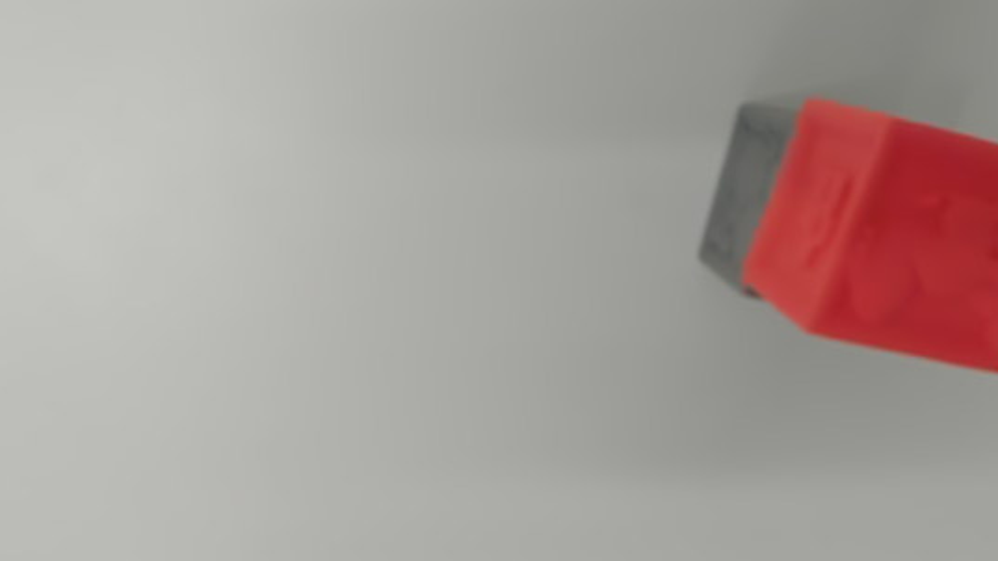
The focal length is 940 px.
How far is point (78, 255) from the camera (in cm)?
33.6
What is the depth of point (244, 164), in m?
0.326
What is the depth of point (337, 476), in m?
0.366
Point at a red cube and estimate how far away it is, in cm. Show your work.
Location: (883, 247)
Opposite edges: (872, 345), (922, 126)
Apparent size = sqrt((922 - 872)^2 + (345 - 126)^2) = 225 px
Physical size: about 5.3 cm
Distance from the camera = focal length * physical size / apparent size = 940 * 5.3 / 225 = 22.1 cm
